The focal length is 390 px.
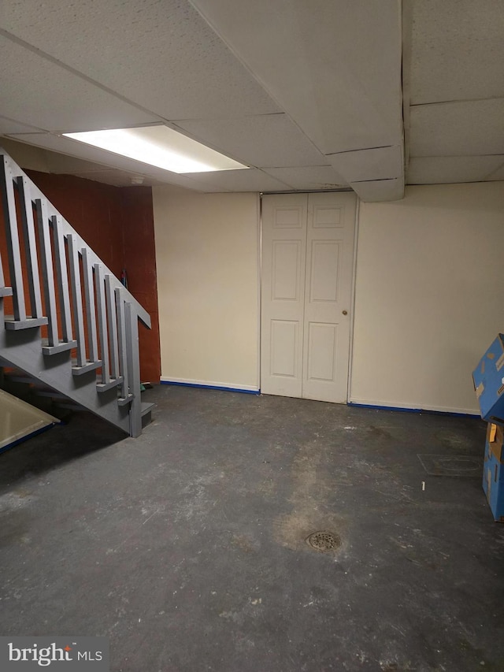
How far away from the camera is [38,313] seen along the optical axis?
2.42 metres

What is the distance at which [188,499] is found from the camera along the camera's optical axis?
262cm

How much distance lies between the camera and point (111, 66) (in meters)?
1.28

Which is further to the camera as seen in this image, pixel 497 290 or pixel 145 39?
pixel 497 290

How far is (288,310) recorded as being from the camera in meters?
4.36

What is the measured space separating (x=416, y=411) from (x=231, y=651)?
3072 mm

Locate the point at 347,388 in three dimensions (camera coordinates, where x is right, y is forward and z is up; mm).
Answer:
(1049, 4281, -578)

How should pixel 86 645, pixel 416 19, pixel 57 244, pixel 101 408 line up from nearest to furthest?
pixel 416 19
pixel 86 645
pixel 57 244
pixel 101 408

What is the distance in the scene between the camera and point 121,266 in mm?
4773

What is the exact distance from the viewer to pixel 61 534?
228cm

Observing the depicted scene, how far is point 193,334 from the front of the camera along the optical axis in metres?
4.75

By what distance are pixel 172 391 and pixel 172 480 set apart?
1967 mm

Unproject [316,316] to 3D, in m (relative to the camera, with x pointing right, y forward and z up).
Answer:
(0.71, 4.27, 0.22)

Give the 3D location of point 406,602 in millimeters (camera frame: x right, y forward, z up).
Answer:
(730, 1843, -1256)

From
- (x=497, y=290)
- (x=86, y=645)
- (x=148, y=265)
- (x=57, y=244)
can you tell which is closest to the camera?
(x=86, y=645)

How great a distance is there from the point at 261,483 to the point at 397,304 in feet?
7.52

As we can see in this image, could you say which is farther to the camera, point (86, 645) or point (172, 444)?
point (172, 444)

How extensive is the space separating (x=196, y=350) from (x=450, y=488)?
3033 mm

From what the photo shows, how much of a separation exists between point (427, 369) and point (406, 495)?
168cm

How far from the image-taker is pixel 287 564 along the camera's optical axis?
6.79 feet

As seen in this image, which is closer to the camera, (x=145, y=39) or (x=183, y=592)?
(x=145, y=39)

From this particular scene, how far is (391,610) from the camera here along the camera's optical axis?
5.91ft

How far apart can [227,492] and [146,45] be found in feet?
8.16
